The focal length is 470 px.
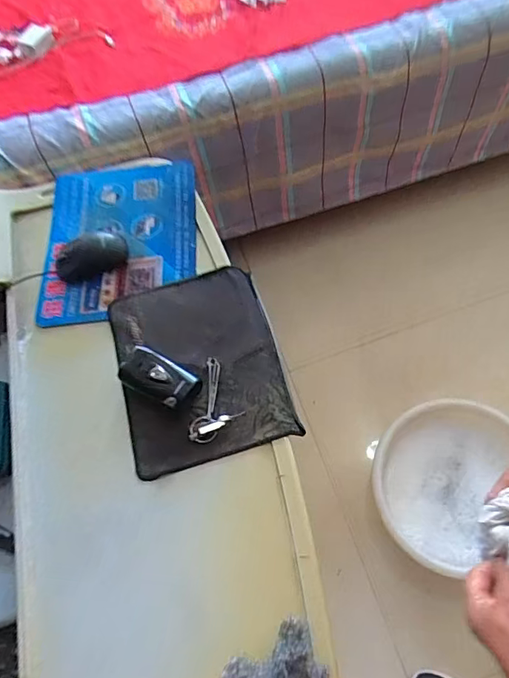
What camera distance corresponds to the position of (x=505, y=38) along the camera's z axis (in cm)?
98.8

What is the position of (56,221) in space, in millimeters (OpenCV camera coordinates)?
(-274, -165, 715)

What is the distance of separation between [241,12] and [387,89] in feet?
1.243

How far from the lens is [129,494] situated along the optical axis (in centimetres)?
55.5

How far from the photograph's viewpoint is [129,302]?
632 millimetres

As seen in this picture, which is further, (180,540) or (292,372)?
(292,372)

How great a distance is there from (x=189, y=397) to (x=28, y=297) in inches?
10.64

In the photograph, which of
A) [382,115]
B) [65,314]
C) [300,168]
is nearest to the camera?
[65,314]

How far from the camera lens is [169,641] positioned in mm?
513

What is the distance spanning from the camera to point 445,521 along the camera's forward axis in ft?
3.232

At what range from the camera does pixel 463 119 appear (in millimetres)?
1173

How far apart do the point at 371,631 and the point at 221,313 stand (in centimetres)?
84.6

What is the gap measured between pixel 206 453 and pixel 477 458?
2.557 ft

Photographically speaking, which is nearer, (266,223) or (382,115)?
(382,115)

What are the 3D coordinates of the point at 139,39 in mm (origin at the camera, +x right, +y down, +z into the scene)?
(-248, -678, 1122)

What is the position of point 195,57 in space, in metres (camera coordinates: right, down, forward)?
(-0.121, -0.627, 1.088)

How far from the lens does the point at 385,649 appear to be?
3.214ft

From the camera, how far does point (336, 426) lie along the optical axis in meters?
1.202

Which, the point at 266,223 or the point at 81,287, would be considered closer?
the point at 81,287

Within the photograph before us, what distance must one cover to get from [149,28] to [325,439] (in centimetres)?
106.5

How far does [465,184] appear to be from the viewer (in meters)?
1.337

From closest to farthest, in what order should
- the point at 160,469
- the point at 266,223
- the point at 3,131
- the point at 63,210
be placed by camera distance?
the point at 160,469 → the point at 63,210 → the point at 3,131 → the point at 266,223

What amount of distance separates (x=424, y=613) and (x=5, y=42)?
1609 mm
